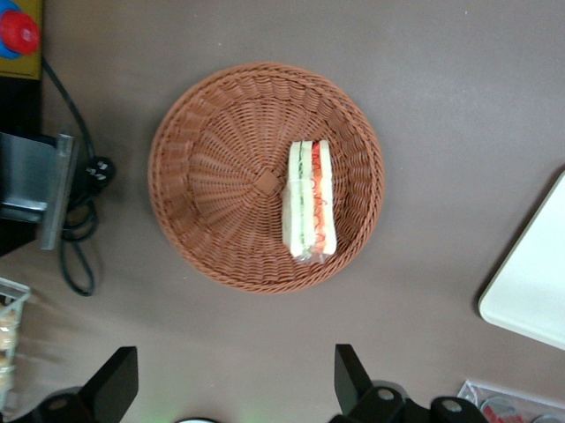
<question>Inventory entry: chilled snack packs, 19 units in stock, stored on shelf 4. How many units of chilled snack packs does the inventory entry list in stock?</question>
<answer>The entry lists 19 units in stock.</answer>
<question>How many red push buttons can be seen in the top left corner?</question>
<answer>Just one</answer>
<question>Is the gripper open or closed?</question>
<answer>The gripper is open.</answer>
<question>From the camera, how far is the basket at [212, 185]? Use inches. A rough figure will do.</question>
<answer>18</answer>
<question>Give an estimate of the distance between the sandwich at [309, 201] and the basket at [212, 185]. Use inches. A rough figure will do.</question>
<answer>6</answer>
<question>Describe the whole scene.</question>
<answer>A round brown wicker basket holding a wrapped sandwich sits on a grey surface. Around the edges are a red button on a yellow and blue housing, a black cable, a white flat object and parts of other containers. Two black gripper fingers reach in from the bottom.</answer>
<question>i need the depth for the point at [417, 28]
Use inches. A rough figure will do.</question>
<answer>16</answer>
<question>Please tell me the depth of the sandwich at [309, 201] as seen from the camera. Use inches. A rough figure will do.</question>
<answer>15</answer>
